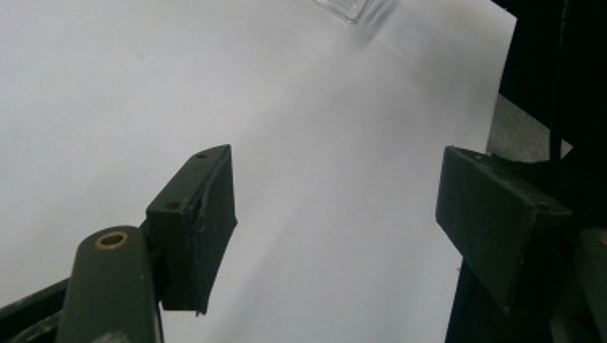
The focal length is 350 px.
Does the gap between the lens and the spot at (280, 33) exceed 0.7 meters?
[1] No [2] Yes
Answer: [1]
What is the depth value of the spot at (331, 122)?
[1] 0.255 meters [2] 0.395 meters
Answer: [1]
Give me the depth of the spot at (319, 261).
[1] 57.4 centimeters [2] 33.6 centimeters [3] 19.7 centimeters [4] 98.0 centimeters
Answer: [3]
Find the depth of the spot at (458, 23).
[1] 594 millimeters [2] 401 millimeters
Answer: [2]
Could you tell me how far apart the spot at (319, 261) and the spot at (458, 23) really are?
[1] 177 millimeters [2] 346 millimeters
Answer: [2]
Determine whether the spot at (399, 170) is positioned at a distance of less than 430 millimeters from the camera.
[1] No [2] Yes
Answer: [2]
